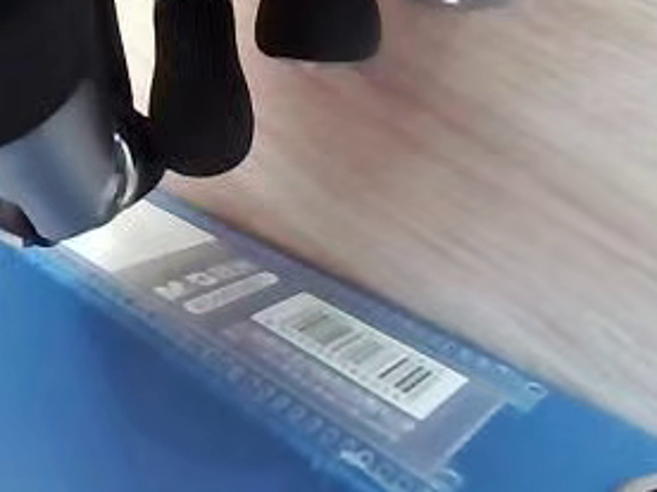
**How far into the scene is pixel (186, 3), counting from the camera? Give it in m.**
Looking through the camera, pixel (186, 3) is about 0.134 m away.

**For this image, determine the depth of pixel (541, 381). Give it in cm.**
From the viewpoint of this photo, pixel (541, 381) is 16.2 cm away.

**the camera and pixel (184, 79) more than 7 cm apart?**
Yes

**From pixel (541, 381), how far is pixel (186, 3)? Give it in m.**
distance from pixel (541, 381) to pixel (186, 3) is roughly 0.099 m

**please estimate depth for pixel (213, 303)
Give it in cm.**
Along the camera's viewing axis, pixel (213, 303) is 14.7 cm out.

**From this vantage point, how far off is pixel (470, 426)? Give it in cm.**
From the viewpoint of this photo, pixel (470, 426) is 13.6 cm away.

